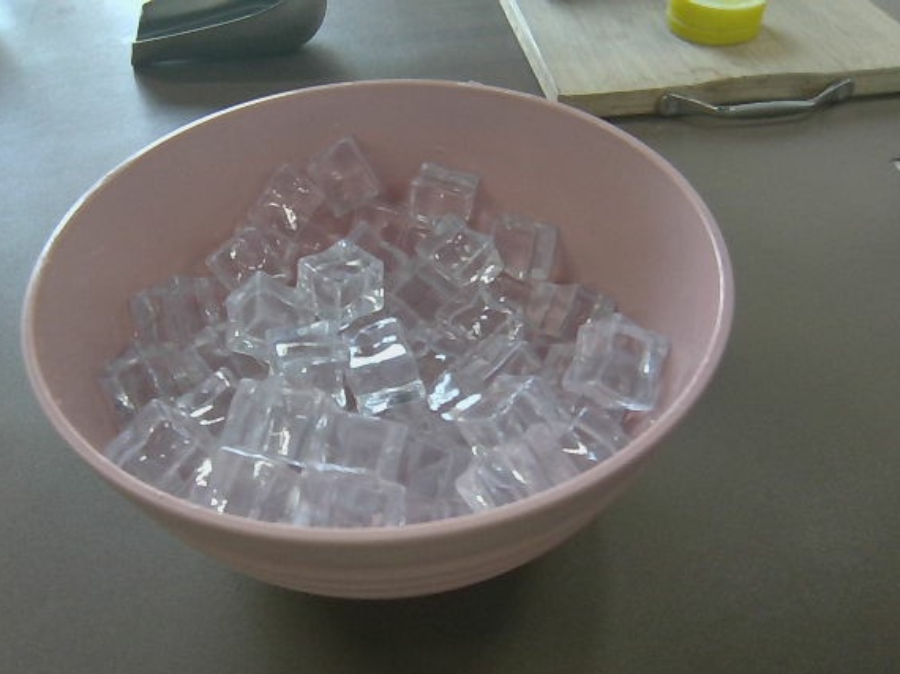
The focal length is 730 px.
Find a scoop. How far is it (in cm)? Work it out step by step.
Position in the image: (179, 30)
Edge pixels: (138, 33), (315, 33)
Apparent size = 315 - 138 = 177 px
True size: about 11.9 cm
Depth = focal length * true size / apparent size = 730 * 11.9 / 177 = 49.1 cm
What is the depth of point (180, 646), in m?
0.236
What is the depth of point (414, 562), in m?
0.163
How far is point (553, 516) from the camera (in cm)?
17.0
